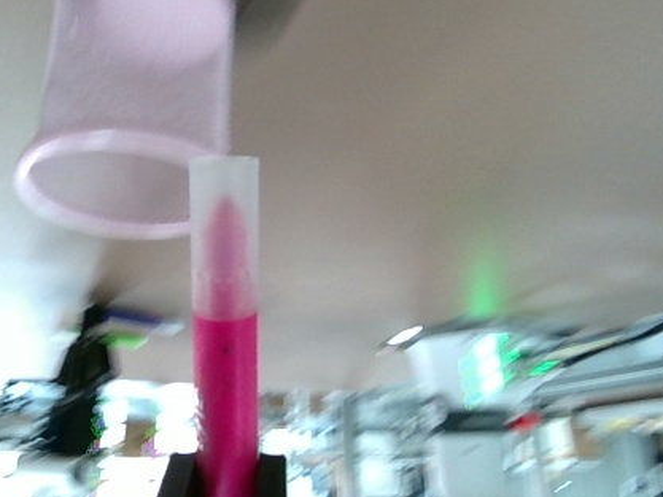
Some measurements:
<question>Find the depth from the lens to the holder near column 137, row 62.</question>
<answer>approximately 23.6 cm</answer>
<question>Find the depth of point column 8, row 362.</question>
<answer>approximately 107.2 cm</answer>
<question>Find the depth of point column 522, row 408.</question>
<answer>approximately 90.4 cm</answer>
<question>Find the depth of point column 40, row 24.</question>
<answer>approximately 28.8 cm</answer>
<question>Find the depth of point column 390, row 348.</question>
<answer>approximately 103.0 cm</answer>
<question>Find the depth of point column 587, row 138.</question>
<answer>approximately 41.9 cm</answer>
